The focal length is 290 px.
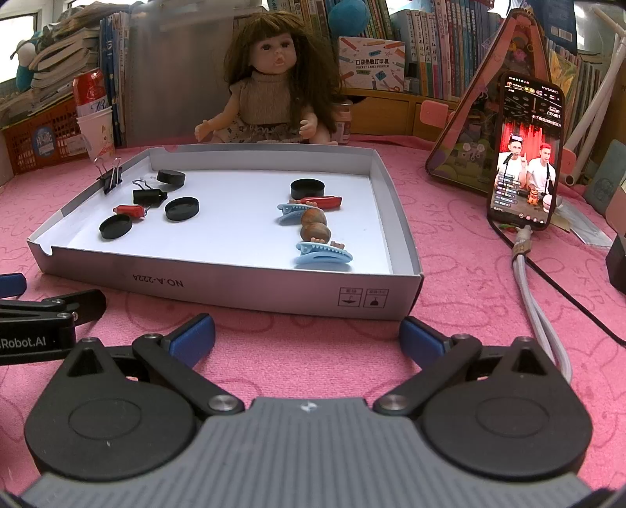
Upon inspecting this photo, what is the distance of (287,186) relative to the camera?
0.310 meters

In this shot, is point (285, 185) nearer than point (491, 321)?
No

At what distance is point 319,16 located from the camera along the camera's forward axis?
417 millimetres

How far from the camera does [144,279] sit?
0.528 ft

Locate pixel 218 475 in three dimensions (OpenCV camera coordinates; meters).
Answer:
(-0.015, 0.037, 0.035)

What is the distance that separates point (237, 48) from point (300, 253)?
0.336 meters

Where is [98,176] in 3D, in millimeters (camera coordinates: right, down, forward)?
(-344, -119, 371)

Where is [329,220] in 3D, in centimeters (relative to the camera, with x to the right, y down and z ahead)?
(1.7, -2.6, 25.6)

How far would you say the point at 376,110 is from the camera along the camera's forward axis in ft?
1.523

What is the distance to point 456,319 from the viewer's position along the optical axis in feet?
0.544

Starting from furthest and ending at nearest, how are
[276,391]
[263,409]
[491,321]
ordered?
1. [491,321]
2. [276,391]
3. [263,409]

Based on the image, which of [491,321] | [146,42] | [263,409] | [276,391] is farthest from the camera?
[146,42]

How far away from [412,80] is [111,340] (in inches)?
21.69

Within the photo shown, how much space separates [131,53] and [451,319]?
0.658 m

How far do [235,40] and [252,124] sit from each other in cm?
14.0

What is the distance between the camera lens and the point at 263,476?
0.036 meters

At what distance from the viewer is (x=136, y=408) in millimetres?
47

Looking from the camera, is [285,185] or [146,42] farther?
[146,42]

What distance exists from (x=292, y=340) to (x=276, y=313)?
21 millimetres

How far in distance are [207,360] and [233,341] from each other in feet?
0.062

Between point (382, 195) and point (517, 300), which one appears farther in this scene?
point (382, 195)

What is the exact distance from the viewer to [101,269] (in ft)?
0.526

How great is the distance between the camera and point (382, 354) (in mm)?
148
